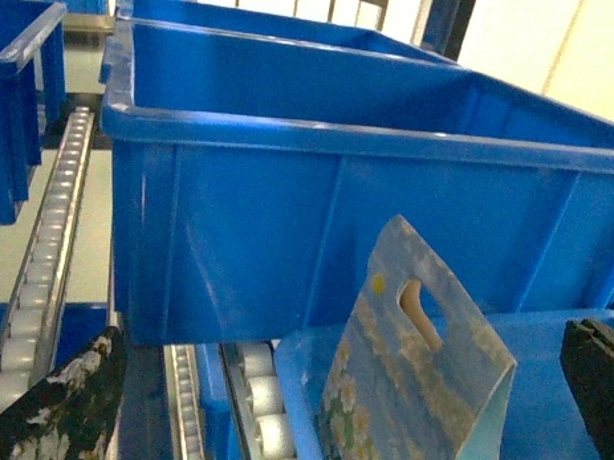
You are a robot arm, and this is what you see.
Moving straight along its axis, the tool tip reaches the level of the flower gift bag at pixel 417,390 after 0.10m.
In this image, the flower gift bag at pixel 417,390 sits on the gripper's right.
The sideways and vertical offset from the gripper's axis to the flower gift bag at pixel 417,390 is 0.04m to the right and 0.12m down.
